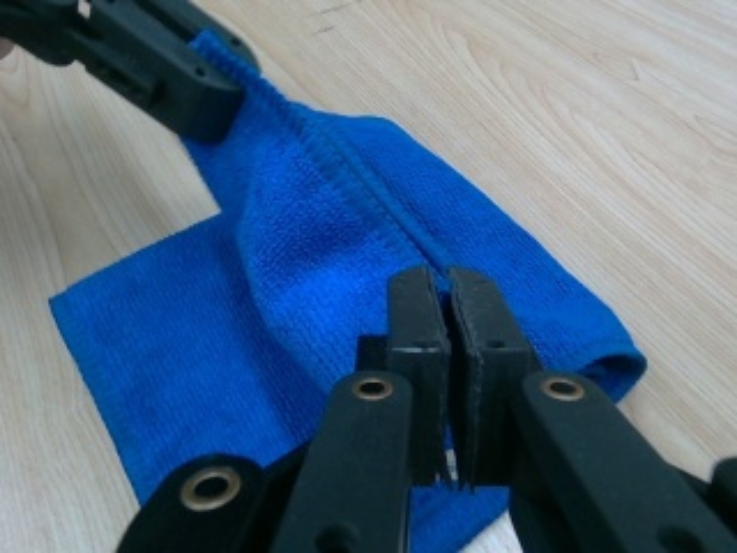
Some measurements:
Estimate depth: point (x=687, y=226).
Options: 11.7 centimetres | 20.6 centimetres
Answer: 20.6 centimetres
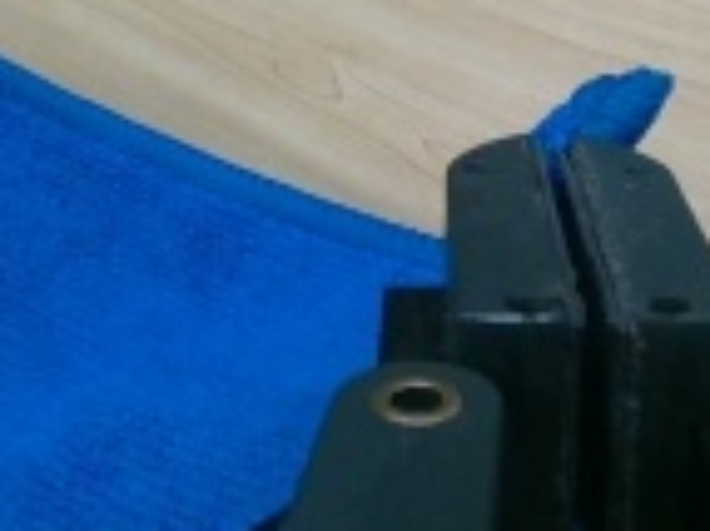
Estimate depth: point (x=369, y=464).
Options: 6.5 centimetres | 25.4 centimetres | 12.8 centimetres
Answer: 6.5 centimetres
